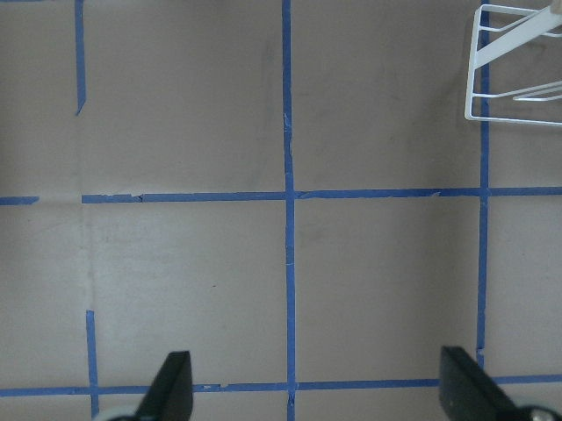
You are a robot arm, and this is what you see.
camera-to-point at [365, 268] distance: 0.500 m.
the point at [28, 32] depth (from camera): 0.474 m.
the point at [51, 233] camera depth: 0.491 m.
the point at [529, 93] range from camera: 0.488 m.
